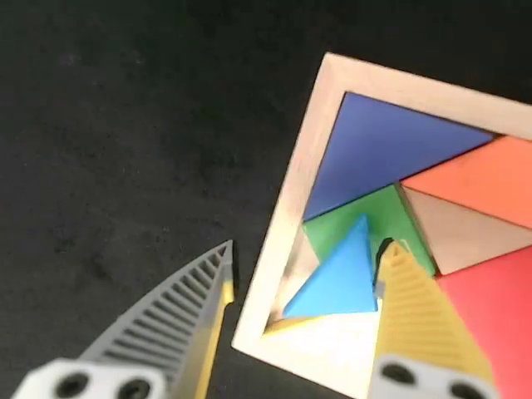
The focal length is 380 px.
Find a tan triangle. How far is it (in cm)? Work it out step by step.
Location: (464, 237)
Edge pixels: (449, 272), (470, 209)
Size in pixels = √((470 − 449)² + (272 − 209)²) = 66 px
Actual size ≈ 2.3 cm
Depth = focal length × actual size / size in pixels = 380 × 2.3 / 66 = 13.2 cm
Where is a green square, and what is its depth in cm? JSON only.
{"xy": [388, 219], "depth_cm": 13.0}
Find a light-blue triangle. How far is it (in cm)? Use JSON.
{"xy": [338, 287], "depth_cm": 12.4}
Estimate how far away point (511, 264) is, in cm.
12.3
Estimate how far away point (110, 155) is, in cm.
15.5
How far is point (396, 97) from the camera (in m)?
0.121
